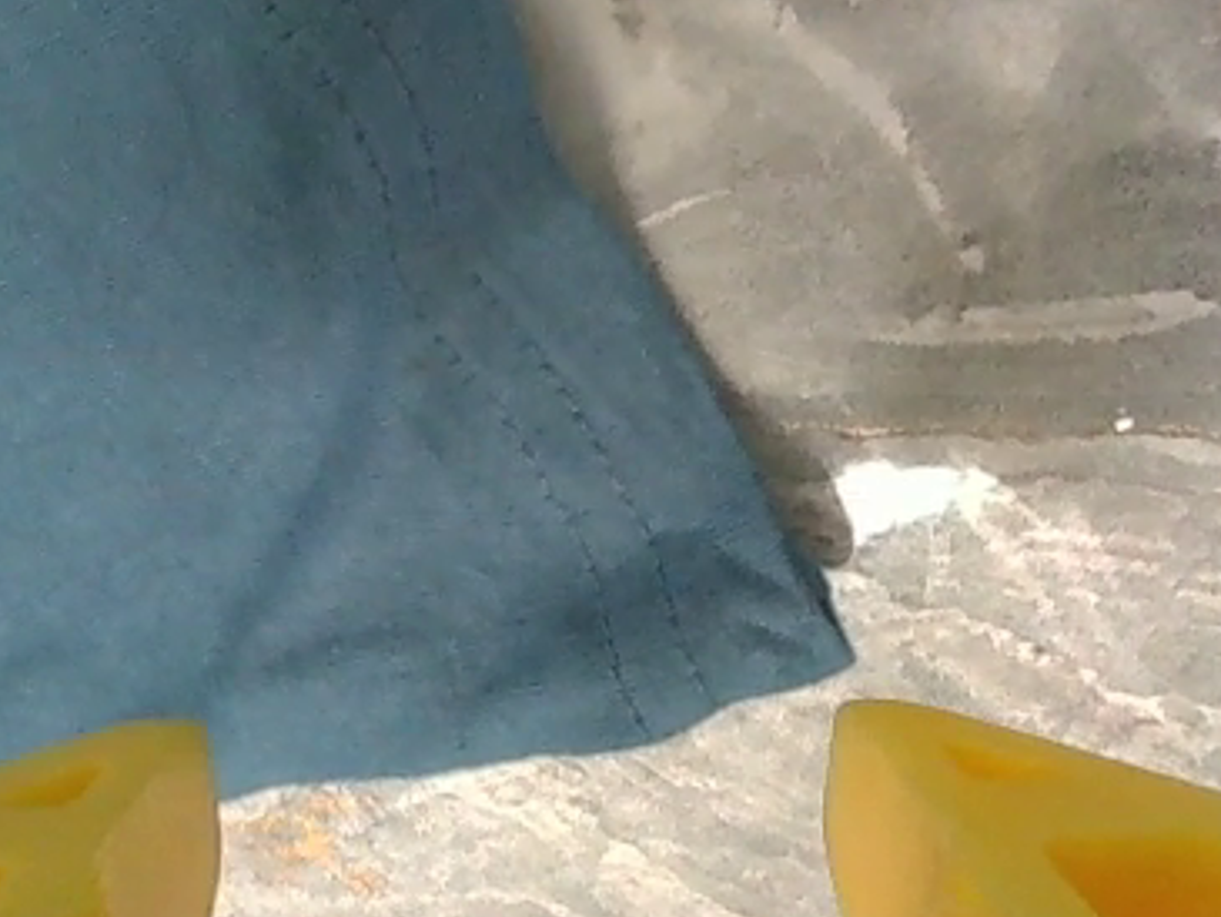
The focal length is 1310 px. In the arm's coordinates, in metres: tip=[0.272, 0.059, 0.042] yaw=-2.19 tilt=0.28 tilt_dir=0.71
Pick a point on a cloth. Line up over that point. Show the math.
Cloth: at (28, 292)
Going straight down, the gripper lands at: (607, 542)
Gap right in the picture ~ -0.058 m
Gap up in the picture ~ 0.020 m
Picture right, in the arm's axes = (cos(yaw), sin(yaw)) = (cos(-2.19), sin(-2.19)) = (-0.580, -0.814)
Picture up, in the arm's axes = (-sin(yaw), cos(yaw)) = (0.814, -0.580)
Move = gap right * picture right + gap up * picture up = -0.058 * (-0.580, -0.814) + 0.020 * (0.814, -0.580) = (0.050, 0.036) m
Target = tip + move = (0.272, 0.059) + (0.050, 0.036) = (0.322, 0.095) m
Distance to move = sqrt(0.050**2 + 0.036**2) = 0.062 m
Lined up before moving (within 0.02 m)? 0.062 >= 0.02, so no
